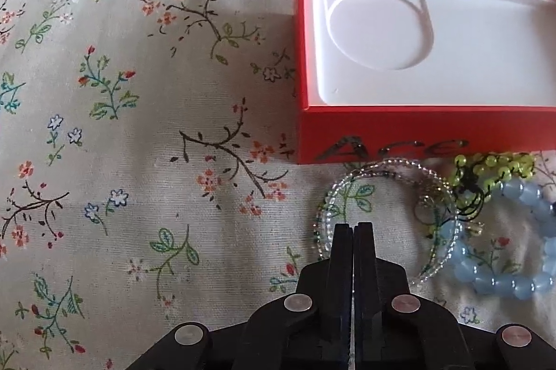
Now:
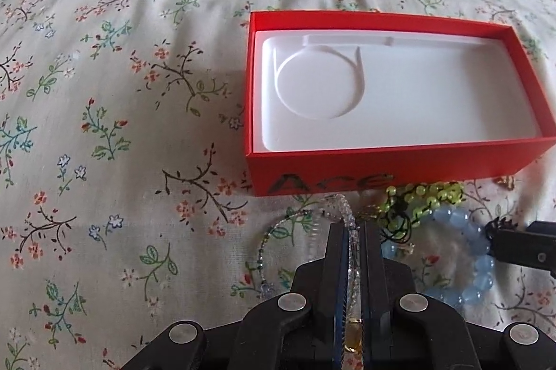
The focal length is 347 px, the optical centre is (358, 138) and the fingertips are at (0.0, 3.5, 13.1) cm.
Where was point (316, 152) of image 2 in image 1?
[384, 108]
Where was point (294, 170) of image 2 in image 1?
[355, 130]
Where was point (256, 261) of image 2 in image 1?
[300, 246]
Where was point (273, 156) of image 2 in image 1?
[333, 112]
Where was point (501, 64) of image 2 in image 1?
out of view
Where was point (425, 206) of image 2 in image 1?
[498, 177]
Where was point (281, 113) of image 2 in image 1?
[338, 60]
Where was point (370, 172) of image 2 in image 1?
[442, 136]
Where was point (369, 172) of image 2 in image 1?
[441, 135]
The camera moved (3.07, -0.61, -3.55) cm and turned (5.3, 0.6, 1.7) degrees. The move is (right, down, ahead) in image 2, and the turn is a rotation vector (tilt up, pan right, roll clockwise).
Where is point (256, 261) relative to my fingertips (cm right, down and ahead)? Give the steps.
Same point in image 1: (300, 246)
Lens distortion: too large to triangulate
Depth by eye ≈ 17.4 cm
Right of the camera ≈ -5.6 cm
Down from the camera ≈ 6.7 cm
From the fingertips = (right, down, depth) − fingertips = (-5.6, 6.7, 17.4) − (0.0, 3.5, 13.1) = (-5.6, 3.2, 4.3) cm
Between the fingers? no
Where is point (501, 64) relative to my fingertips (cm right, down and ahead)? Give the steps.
Same point in image 1: out of view, so can't triangulate
Depth by eye ≈ 22.4 cm
Right of the camera ≈ 10.0 cm
Down from the camera ≈ -5.2 cm
From the fingertips = (right, down, depth) − fingertips = (10.0, -5.2, 22.4) − (0.0, 3.5, 13.1) = (10.0, -8.7, 9.3) cm
Between the fingers? no
